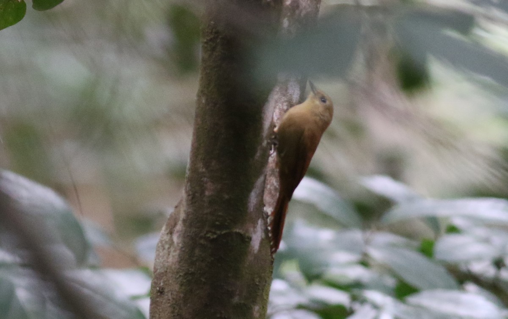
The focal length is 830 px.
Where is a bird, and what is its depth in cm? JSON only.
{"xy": [296, 151], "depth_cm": 71.5}
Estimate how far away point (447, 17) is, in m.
0.376
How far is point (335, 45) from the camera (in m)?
0.376
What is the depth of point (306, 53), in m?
0.381
